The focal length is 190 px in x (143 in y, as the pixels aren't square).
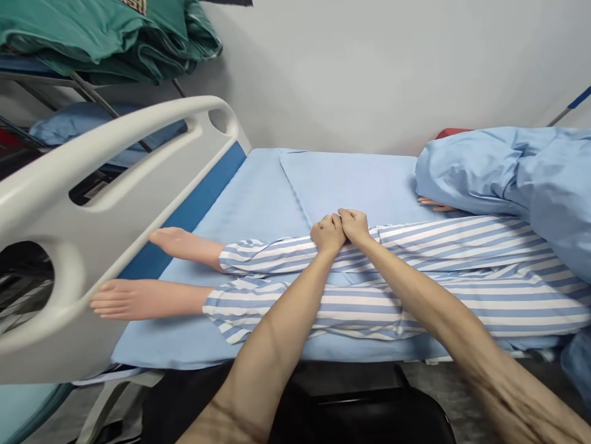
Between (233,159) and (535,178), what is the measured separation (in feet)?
2.845

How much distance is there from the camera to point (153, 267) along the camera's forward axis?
1.637 ft

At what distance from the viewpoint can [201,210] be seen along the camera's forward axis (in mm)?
630

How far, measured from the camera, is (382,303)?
1.028ft

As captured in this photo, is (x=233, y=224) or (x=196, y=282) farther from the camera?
(x=233, y=224)

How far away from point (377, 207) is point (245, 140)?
650mm

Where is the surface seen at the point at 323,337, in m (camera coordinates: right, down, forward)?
(0.056, 0.285, 0.359)

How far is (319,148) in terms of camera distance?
1.196m

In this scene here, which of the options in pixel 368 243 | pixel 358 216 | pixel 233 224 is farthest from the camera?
pixel 233 224

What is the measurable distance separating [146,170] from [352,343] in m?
0.600

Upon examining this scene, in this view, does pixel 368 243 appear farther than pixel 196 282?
No

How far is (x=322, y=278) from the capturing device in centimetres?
32.3

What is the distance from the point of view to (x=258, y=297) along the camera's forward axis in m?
0.381

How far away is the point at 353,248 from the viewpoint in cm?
41.9

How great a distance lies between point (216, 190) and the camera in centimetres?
69.7

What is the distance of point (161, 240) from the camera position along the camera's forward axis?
0.398 m

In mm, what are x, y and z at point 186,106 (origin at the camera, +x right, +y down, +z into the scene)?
(-251, -373, 566)

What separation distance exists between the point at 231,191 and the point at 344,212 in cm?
45.6

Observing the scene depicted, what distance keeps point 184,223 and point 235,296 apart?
29.6cm

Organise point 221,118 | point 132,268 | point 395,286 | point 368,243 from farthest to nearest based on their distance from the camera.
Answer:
point 221,118 → point 132,268 → point 368,243 → point 395,286

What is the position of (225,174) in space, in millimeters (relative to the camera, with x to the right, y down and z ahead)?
(-217, -213, 742)

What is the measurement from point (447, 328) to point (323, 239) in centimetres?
26.6
